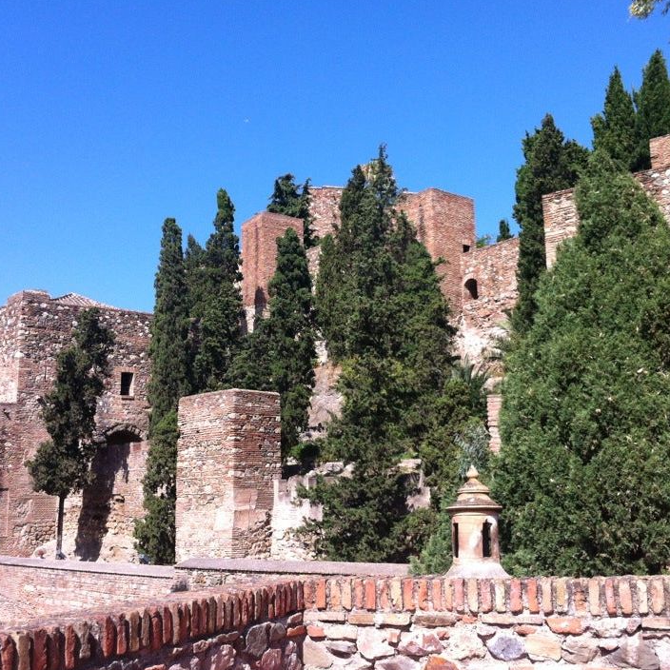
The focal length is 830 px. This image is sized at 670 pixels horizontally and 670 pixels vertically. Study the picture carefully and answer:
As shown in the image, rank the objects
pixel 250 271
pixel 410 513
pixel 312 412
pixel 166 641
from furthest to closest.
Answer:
pixel 250 271 → pixel 312 412 → pixel 410 513 → pixel 166 641

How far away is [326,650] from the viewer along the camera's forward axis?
14.3ft

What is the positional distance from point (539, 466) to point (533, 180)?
37.1ft

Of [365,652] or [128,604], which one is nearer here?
[128,604]

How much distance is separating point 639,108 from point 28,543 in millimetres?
18351

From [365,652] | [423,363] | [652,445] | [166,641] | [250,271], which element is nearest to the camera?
[166,641]

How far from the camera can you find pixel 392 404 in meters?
13.7

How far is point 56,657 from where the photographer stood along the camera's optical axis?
9.75 ft

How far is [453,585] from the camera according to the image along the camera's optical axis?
4164mm

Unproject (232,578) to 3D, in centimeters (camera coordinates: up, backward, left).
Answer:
(-290, -992, 122)

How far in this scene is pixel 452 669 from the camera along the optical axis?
4137 millimetres

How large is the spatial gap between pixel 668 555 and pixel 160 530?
1134 centimetres

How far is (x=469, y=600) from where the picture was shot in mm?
4133

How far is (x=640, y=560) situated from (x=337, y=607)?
426cm

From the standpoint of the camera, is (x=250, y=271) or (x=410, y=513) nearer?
(x=410, y=513)

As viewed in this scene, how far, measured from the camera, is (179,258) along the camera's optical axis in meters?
22.2

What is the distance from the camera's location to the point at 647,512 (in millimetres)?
7527

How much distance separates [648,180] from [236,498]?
311 inches

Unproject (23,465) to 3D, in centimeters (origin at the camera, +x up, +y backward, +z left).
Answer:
(-328, -2083, 781)

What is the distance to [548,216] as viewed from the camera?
10771 millimetres

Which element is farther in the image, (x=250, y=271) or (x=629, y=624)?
(x=250, y=271)

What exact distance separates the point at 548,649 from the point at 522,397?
4.69m

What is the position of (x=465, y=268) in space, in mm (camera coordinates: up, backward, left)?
(1868, -23492, -3696)
